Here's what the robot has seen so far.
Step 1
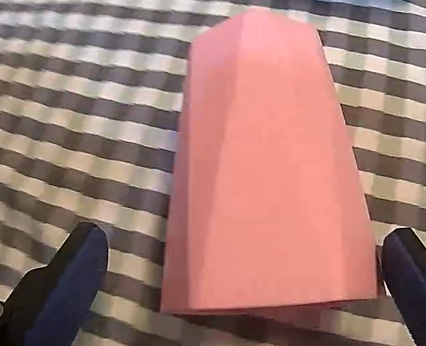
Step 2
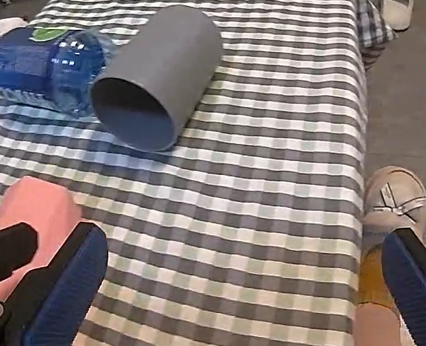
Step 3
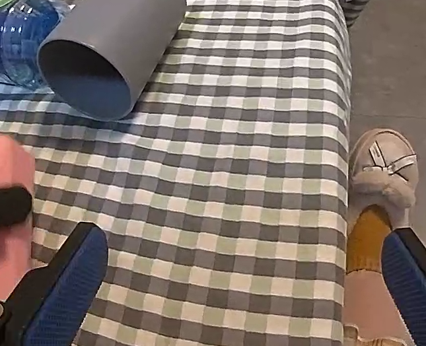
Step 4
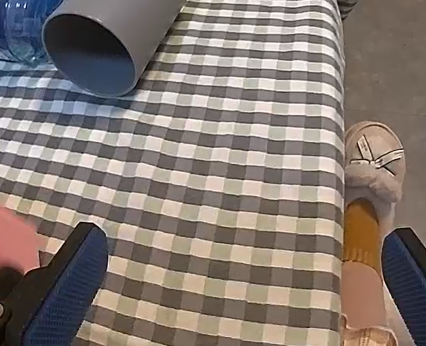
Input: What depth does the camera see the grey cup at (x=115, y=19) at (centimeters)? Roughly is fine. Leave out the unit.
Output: 22
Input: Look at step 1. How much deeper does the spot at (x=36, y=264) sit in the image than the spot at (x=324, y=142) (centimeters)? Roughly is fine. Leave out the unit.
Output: 6
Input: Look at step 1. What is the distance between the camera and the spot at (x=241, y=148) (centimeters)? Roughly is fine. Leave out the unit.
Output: 11
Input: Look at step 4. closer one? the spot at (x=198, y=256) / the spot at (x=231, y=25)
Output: spot at (x=198, y=256)
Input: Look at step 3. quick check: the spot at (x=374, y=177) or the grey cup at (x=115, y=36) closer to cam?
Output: grey cup at (x=115, y=36)
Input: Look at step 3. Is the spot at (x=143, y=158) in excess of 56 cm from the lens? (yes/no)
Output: No.
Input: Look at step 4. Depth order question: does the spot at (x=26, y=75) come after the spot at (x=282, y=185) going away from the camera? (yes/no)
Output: Yes.
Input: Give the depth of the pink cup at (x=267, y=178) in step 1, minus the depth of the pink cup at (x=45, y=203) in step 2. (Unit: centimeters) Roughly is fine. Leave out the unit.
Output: -12
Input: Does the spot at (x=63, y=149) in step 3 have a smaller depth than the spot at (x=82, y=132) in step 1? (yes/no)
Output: No.
